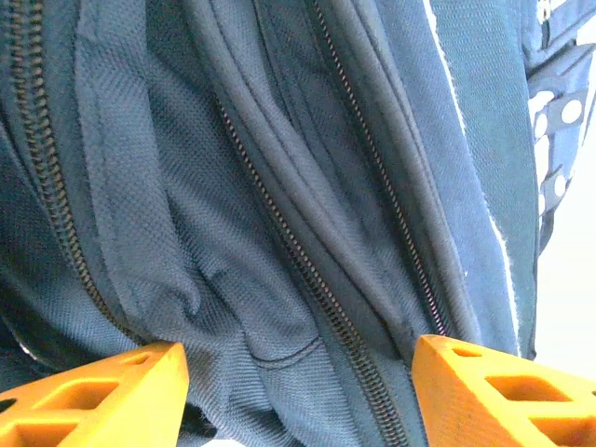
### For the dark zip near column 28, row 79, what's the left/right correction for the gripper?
Left by 5.0cm.

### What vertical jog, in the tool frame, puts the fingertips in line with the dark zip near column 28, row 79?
Up by 6.6cm.

